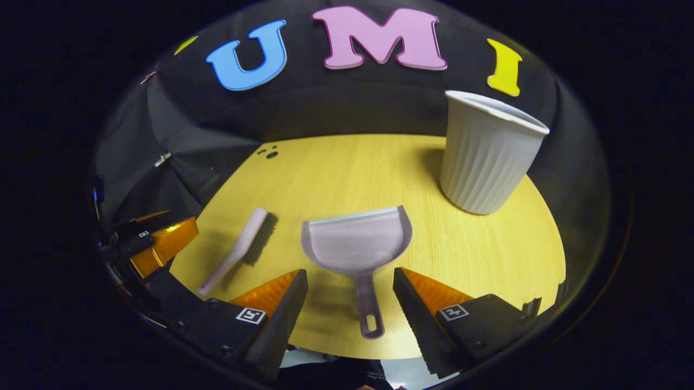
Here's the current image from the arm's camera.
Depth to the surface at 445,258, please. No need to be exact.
The surface at 445,258 sits about 0.26m away.

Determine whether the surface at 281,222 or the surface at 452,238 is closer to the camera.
It looks like the surface at 452,238 is nearer.

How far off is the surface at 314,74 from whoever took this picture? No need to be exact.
0.35m, roughly.

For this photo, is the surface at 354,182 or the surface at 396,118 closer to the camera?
The closer one is the surface at 354,182.

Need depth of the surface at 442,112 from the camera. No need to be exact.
Looks like 0.43m.

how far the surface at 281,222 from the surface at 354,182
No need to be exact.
My estimate is 0.21m.

